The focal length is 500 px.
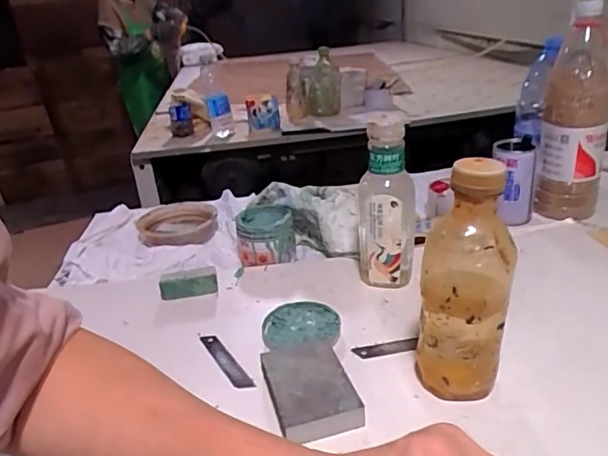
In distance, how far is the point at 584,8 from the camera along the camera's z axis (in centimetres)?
65.9

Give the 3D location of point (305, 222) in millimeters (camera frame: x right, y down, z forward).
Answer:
(3, -8, 740)

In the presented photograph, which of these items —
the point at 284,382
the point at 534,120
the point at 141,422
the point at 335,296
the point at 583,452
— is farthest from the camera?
the point at 534,120

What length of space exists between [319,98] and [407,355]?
1167mm

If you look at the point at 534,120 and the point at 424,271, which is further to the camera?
the point at 534,120

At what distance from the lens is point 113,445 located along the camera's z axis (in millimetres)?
271

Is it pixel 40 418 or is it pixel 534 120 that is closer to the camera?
pixel 40 418

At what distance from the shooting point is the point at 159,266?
75.0 cm

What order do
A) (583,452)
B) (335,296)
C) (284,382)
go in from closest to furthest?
(583,452) < (284,382) < (335,296)

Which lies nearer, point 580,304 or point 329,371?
point 329,371

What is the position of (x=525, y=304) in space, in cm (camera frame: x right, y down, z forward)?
(25.1, 8.7, 56.9)

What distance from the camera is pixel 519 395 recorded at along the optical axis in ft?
1.461

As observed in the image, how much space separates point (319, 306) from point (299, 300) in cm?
3.3

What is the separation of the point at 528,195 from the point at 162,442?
25.77 inches

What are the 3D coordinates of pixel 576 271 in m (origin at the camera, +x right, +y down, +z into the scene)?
(0.326, 0.052, 0.599)

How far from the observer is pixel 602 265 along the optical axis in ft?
1.976

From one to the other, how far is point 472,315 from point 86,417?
0.278m

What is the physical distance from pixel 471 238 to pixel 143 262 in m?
0.524

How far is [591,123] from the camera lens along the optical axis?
703 millimetres

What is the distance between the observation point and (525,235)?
68.4 cm

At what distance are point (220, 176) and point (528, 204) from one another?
968 millimetres

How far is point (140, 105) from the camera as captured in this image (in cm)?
261.3

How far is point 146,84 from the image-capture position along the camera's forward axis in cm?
263.0
